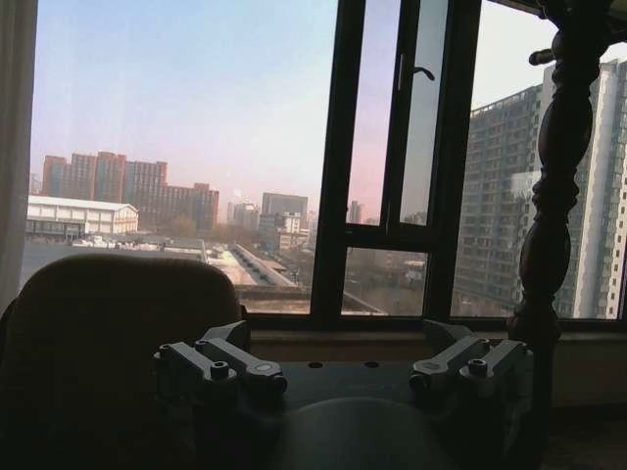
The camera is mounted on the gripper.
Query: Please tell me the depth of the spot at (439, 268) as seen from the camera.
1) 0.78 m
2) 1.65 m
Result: 2) 1.65 m
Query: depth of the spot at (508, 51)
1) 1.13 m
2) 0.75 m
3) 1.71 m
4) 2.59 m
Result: 3) 1.71 m
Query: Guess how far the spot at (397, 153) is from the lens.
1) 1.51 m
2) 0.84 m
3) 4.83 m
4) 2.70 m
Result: 1) 1.51 m
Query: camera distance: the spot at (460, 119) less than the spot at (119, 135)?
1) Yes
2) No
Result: 2) No
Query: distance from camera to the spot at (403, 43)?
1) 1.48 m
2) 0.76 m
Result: 1) 1.48 m
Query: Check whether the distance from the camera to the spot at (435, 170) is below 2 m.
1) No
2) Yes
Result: 2) Yes
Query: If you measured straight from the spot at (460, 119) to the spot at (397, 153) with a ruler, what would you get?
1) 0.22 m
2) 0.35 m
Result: 2) 0.35 m
